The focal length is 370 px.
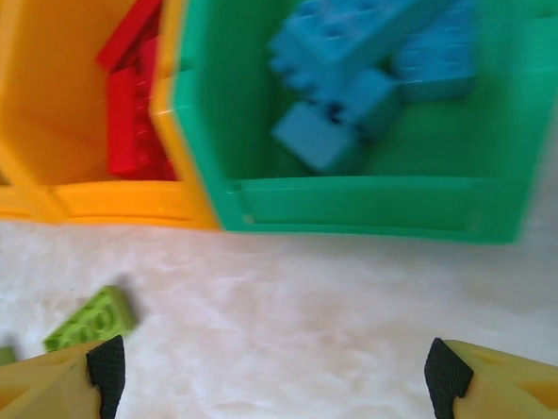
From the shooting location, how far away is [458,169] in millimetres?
169

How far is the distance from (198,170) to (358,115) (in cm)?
7.2

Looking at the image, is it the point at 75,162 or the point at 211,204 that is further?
the point at 75,162

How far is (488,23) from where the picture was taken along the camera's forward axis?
0.466 ft

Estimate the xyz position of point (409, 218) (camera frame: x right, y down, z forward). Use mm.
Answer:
(49, 3, 141)

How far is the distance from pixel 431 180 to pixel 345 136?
4.3cm

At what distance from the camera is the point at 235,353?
19.6 cm

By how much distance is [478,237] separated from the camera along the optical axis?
0.441ft

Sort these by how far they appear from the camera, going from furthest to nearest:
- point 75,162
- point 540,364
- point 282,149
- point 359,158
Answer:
point 75,162 → point 282,149 → point 359,158 → point 540,364

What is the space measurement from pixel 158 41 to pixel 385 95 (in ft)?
0.442

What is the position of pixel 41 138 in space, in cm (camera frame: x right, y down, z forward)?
(-13.3, -4.0, 20.3)

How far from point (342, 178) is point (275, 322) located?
3.47 inches

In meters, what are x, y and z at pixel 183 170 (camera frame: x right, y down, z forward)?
(-0.041, -0.017, 0.160)

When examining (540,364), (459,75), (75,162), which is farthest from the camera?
(75,162)

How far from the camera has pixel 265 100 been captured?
19.0 cm

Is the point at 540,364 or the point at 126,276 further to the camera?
the point at 126,276

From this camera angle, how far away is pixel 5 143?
187 millimetres

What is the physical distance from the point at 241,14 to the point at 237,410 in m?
0.193

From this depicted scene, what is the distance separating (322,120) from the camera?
0.541 ft

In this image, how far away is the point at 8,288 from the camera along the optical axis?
278 millimetres

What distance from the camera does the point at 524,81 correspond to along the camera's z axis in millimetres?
101

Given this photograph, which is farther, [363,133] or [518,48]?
[363,133]

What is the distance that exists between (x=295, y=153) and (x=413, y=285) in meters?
0.080
